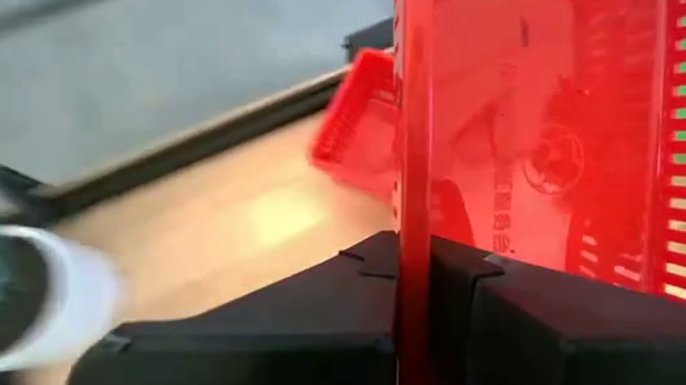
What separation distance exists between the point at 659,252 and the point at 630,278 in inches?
0.68

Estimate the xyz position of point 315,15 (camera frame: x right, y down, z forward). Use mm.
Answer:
(-92, -602, 1419)

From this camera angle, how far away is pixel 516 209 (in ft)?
0.537

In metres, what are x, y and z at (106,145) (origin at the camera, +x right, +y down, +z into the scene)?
(-0.726, -0.145, 1.312)

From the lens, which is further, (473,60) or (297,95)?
(297,95)

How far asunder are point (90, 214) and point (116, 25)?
4.275ft

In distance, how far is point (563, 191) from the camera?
0.168 metres

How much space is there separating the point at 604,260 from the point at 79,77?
62.79 inches

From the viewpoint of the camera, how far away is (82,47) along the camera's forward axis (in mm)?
1409

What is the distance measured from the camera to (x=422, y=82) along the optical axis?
0.076 meters

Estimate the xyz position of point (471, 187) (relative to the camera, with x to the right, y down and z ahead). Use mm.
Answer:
(49, -2, 160)

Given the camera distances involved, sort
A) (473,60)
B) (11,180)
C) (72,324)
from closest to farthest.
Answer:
(473,60) → (72,324) → (11,180)

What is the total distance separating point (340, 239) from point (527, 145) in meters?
0.235

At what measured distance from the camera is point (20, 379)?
35.2cm

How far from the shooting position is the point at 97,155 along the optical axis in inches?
51.40

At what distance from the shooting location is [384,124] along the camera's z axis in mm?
400

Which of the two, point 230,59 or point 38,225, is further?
point 230,59

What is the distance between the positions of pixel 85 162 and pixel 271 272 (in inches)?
46.74

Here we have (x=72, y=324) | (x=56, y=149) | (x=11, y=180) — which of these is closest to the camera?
(x=72, y=324)

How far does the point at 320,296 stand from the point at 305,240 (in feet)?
1.072

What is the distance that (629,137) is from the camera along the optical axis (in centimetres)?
17.1

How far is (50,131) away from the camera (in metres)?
1.334
